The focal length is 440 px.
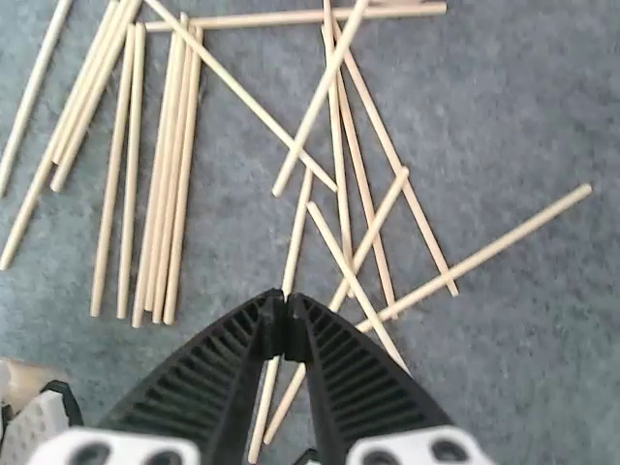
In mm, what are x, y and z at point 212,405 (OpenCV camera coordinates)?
(-21, 34, 86)

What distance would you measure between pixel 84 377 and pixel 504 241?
280 mm

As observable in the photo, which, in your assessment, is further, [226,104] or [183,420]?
[226,104]

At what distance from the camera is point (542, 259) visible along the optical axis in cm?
27.1

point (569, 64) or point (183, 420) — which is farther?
point (569, 64)

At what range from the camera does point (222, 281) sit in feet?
0.92

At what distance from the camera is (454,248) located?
27.4cm

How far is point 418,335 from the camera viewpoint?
273 millimetres

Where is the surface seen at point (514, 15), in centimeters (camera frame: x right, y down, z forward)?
(12.3, -13.8, 27.7)

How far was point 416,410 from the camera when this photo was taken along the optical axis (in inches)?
3.38

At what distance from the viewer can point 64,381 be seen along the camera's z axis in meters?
0.28

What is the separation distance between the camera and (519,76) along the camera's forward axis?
10.85 inches

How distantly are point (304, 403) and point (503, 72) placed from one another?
0.799ft

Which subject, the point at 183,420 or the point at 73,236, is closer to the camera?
the point at 183,420

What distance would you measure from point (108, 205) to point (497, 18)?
275 millimetres

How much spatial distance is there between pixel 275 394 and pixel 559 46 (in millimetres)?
284

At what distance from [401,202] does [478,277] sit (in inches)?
2.61

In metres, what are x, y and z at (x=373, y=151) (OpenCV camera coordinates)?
(0.034, -0.052, 0.279)

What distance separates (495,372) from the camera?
10.64 inches

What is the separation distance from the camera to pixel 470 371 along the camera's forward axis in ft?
0.89

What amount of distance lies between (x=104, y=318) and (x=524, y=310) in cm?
26.7
